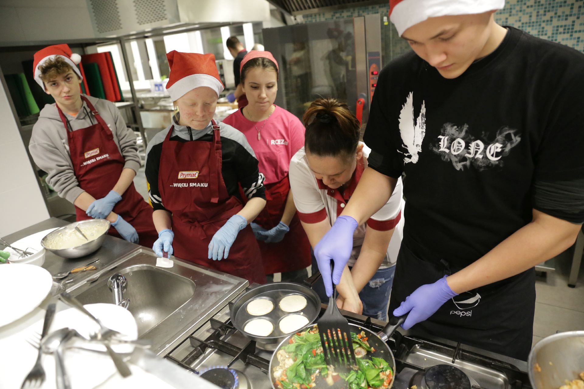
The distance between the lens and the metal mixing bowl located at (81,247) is 1789 millimetres.
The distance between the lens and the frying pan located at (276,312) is 1428 millimetres.
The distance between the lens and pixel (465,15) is 1023 millimetres.
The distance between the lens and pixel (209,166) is 1904 millimetres.
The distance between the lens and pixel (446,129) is 1224 millimetres.
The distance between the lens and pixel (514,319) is 1323 millimetres.
